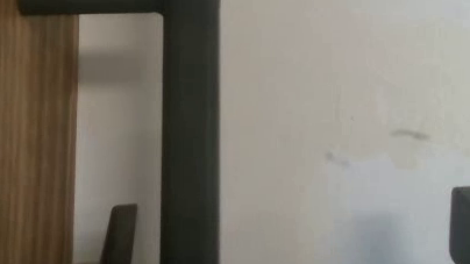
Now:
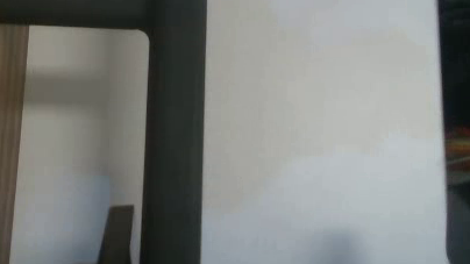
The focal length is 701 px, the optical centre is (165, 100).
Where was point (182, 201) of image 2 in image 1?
moved
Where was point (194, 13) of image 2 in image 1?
moved
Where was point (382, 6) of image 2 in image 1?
out of view
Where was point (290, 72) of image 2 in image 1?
out of view
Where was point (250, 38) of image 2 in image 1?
out of view
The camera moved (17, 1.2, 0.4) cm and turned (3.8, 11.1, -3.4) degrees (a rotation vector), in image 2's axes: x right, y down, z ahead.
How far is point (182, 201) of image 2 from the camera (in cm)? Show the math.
In image 1: it moved, so can't triangulate
Depth ≈ 14.2 cm
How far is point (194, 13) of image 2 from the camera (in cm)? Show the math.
In image 1: it moved, so can't triangulate
Depth ≈ 15.2 cm
